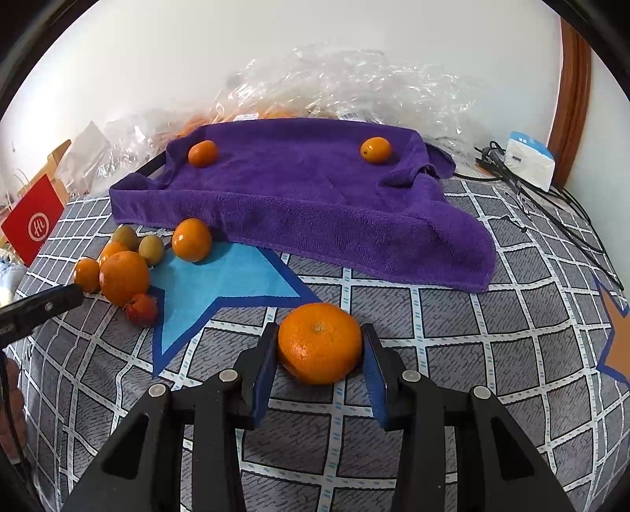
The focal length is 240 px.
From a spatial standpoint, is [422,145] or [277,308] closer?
[277,308]

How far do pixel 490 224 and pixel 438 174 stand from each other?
90 millimetres

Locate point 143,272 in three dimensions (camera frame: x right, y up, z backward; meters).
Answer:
(-0.122, -0.003, -0.136)

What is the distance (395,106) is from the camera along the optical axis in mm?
301

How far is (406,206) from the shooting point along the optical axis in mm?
170

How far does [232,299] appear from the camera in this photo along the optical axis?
0.470 feet

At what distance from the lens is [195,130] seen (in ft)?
0.982

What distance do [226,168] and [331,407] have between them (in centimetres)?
26.5

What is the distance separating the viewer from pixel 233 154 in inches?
11.19

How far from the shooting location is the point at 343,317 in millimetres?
107

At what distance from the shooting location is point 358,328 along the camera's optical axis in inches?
4.25

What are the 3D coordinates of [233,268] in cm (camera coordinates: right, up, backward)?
(-5.9, 0.0, -15.9)

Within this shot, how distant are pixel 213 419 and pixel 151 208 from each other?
0.665 ft

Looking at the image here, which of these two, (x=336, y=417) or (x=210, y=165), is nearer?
(x=336, y=417)

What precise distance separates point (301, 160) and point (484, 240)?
206 millimetres

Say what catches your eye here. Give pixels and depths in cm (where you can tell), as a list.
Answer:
- white-and-blue box [529, 159]
- round orange mandarin [320, 342]: 9.7 cm

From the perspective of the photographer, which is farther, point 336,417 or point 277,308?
point 277,308

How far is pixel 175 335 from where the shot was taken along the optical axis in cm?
12.5
